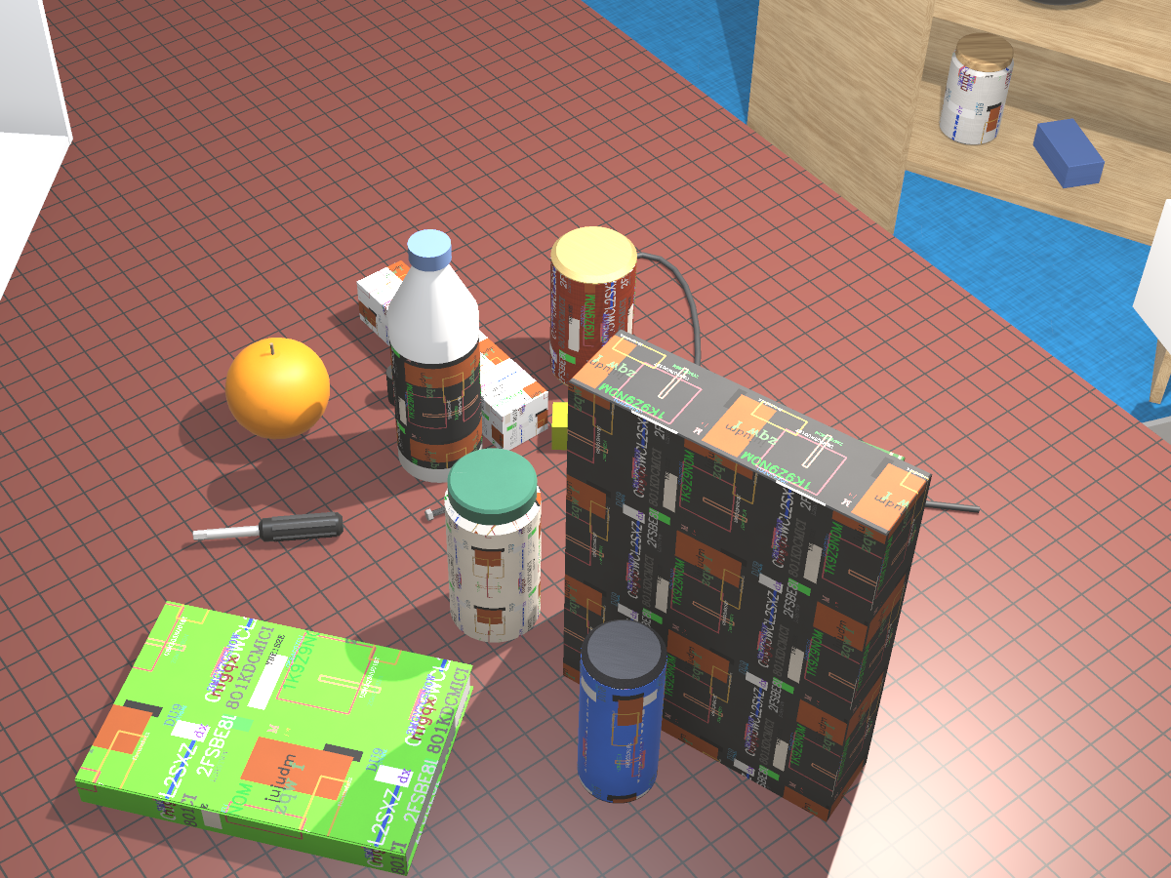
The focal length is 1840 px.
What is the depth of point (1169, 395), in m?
2.36
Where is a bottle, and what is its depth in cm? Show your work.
Position in the image: (434, 362)
Edges: (391, 357), (479, 354)
Apparent span = sqrt((479 - 391)**2 + (357 - 354)**2) = 88 px
Real span ~ 6.4 cm
Depth = focal length * real span / apparent span = 1840 * 6.4 / 88 = 133.8 cm
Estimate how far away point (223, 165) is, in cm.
166.4
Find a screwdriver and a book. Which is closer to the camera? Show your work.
Screwdriver: at (282, 528), depth ~ 134.2 cm
Book: at (280, 737), depth ~ 120.6 cm
Comparison: 120.6 < 134.2
Closer to the camera: book
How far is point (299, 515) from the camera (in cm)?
134.9
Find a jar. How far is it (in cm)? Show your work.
Position in the image: (493, 544)
Edges: (447, 545), (540, 545)
Apparent span = 540 - 447 = 93 px
Real span ~ 6.2 cm
Depth = focal length * real span / apparent span = 1840 * 6.2 / 93 = 122.7 cm
